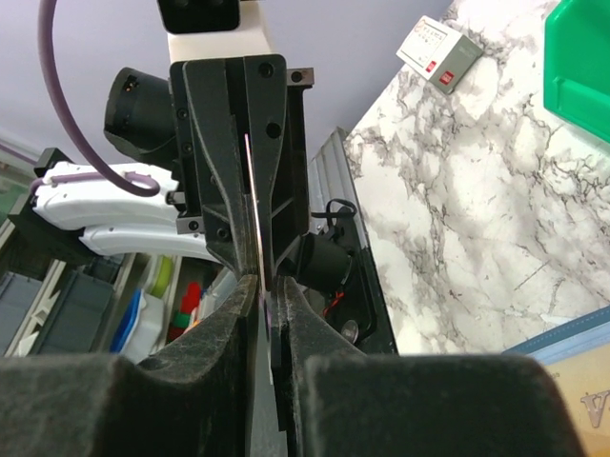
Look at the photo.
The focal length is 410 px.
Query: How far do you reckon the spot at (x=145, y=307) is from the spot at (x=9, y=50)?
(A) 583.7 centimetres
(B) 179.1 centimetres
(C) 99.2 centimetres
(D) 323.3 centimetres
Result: B
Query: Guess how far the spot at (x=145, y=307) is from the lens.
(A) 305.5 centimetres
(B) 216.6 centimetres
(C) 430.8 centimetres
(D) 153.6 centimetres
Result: B
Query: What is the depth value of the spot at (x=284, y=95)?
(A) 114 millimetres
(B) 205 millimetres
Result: B
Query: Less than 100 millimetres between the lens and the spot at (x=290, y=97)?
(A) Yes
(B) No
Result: B
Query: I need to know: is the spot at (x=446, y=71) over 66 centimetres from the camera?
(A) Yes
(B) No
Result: B
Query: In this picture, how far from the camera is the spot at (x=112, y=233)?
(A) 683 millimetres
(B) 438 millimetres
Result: B
